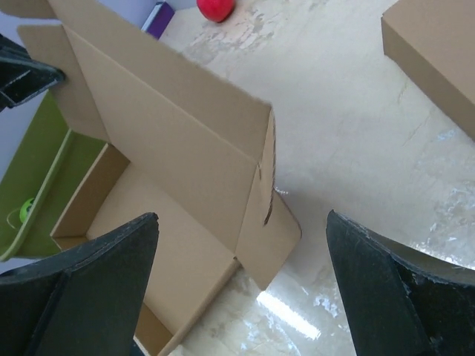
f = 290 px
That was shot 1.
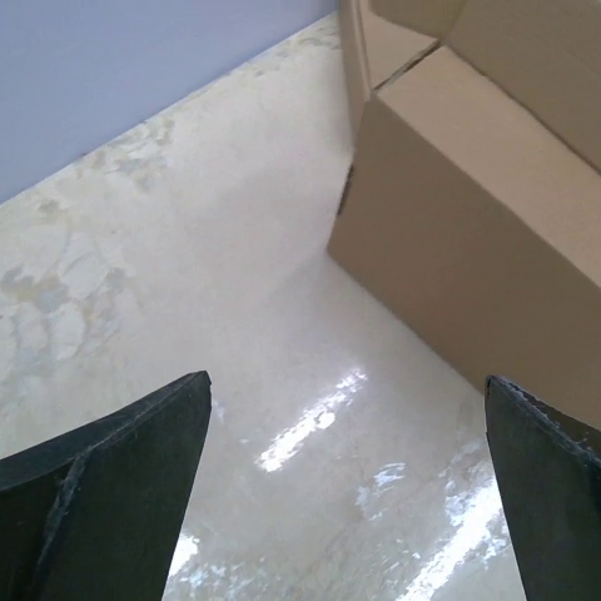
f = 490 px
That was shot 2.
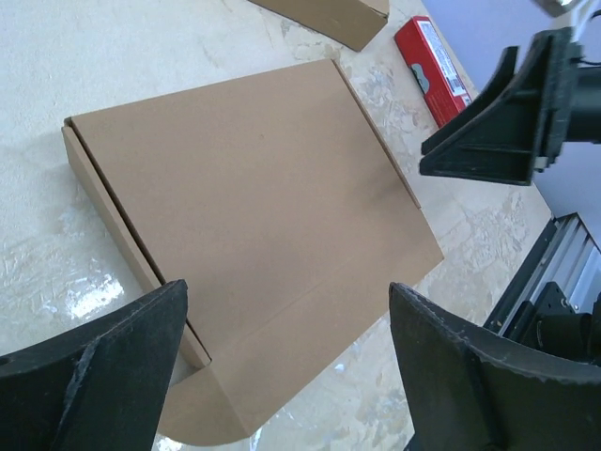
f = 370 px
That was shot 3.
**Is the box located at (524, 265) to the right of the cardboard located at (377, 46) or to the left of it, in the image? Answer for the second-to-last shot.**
right

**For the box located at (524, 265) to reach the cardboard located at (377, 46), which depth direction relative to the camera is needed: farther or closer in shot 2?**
farther

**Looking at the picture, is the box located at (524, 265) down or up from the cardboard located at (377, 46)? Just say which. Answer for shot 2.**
down

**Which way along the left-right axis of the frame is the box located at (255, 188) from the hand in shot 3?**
left

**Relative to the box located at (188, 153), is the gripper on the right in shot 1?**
yes

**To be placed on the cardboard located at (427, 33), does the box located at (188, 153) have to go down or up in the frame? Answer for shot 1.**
up

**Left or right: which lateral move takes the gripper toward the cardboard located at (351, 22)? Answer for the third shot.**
right

